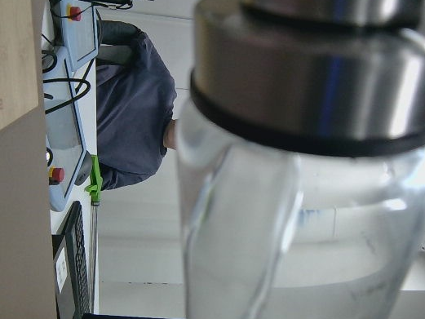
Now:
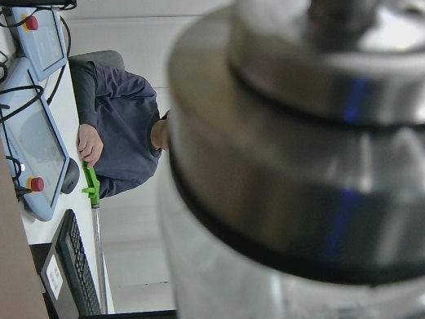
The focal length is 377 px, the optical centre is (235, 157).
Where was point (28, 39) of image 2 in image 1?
[70, 29]
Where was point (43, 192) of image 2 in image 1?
[61, 184]
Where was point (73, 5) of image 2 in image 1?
[130, 5]
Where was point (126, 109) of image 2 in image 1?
[141, 107]
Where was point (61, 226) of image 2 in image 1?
[67, 219]
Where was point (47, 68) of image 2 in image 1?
[80, 59]
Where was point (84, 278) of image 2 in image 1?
[81, 272]
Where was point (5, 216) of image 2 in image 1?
[37, 207]
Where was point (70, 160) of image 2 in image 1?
[86, 152]
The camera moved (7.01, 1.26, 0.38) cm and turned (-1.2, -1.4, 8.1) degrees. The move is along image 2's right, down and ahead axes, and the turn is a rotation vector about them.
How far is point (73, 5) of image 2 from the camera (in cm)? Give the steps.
In image 1: (130, 5)
Lens distortion: small
Corrected for the turn = (130, 5) rotated by (1.2, 1.4, -8.1) degrees = (118, 13)
Shift in x = 118 - 73 = 45 px
Pixels from centre = 118 - 235 = -117 px
Depth = (focal length · move right - pixels from centre · move ahead) / shift = (377 · 7.01 - (-117) · 0.38) / 45 = (2642.77 - (-44.46)) / 45 = 2687.23 / 45 = 59.7 cm
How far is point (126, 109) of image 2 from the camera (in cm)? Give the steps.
In image 1: (141, 107)
Lens distortion: small
Corrected for the turn = (141, 107) rotated by (1.2, 1.4, -8.1) degrees = (144, 112)
Shift in x = 144 - 126 = 18 px
Pixels from centre = 144 - 235 = -91 px
Depth = (focal length · move right - pixels from centre · move ahead) / shift = (377 · 7.01 - (-91) · 0.38) / 18 = (2642.77 - (-34.58)) / 18 = 2677.35 / 18 = 148.7 cm
